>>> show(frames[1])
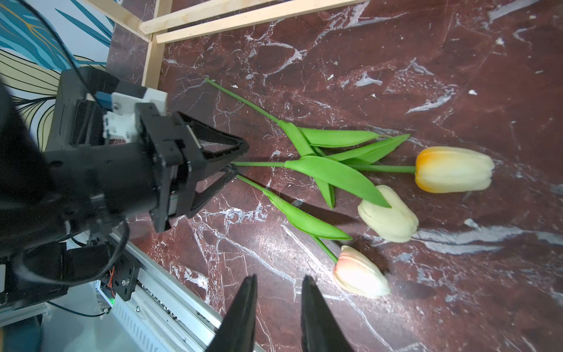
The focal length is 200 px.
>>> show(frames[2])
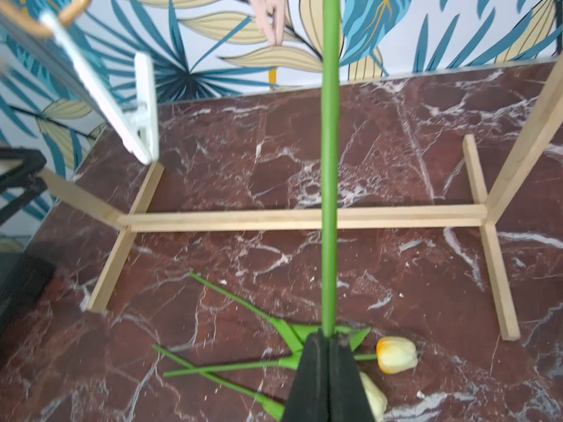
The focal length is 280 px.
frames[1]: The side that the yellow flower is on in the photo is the right.
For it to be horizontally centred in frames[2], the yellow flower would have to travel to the left.
